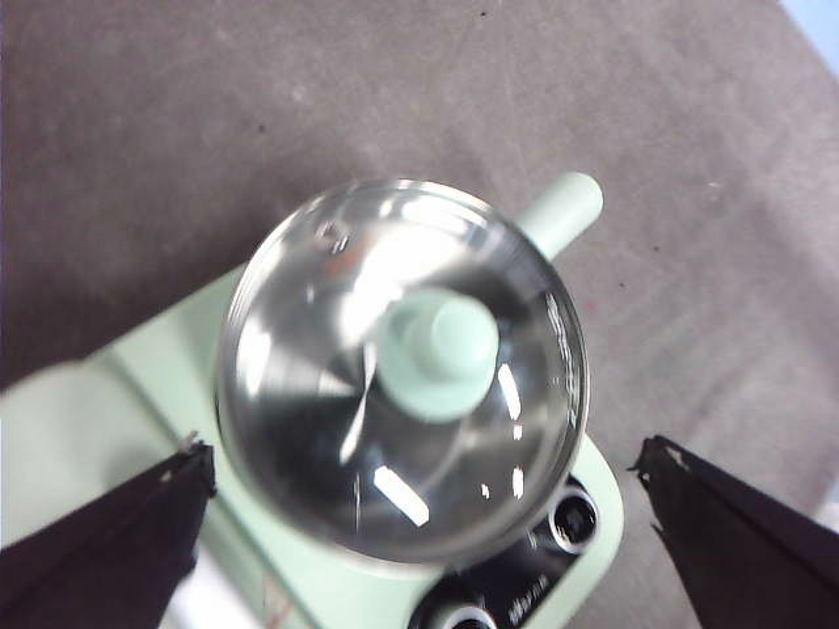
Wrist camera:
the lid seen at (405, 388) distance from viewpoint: 21.8 cm
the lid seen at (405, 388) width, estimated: 15.4 cm
